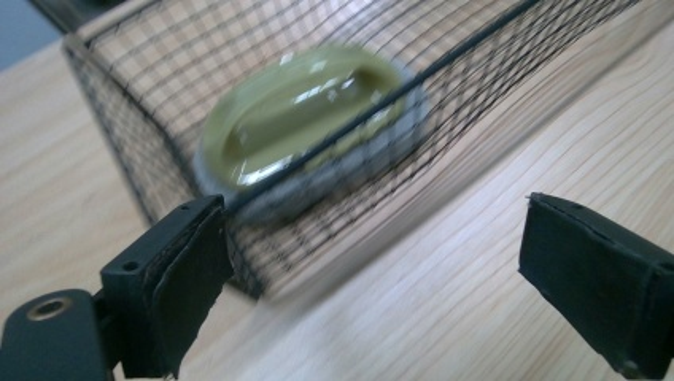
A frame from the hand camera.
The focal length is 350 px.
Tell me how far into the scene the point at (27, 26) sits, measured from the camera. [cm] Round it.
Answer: As far as I can tell, the point at (27, 26) is 103 cm from the camera.
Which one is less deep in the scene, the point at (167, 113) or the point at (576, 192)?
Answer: Between the point at (576, 192) and the point at (167, 113), the nearer to the camera turns out to be the point at (576, 192).
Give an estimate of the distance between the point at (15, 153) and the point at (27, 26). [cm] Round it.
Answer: The point at (27, 26) lies at a distance from the point at (15, 153) of about 113 cm.
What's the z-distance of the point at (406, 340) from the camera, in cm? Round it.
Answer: From the viewpoint of this photo, the point at (406, 340) is 16 cm away.
